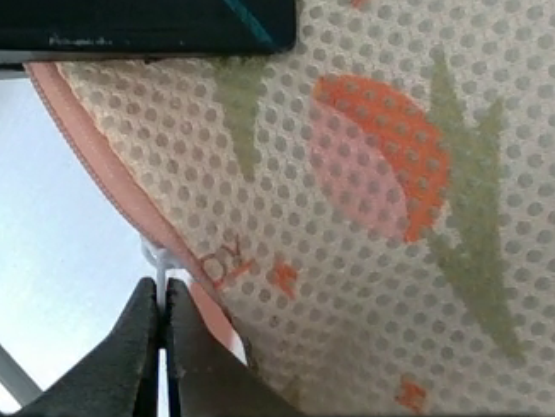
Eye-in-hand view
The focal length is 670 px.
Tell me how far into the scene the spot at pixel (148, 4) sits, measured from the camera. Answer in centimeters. Approximately 10.9 centimeters
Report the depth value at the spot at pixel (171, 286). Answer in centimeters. Approximately 13.7 centimeters
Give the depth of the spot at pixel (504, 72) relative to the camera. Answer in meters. Approximately 0.125 meters
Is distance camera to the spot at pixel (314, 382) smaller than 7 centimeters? No
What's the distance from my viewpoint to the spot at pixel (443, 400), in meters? Approximately 0.139 meters
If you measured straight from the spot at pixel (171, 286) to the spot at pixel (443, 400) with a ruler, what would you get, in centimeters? Approximately 5.9 centimeters
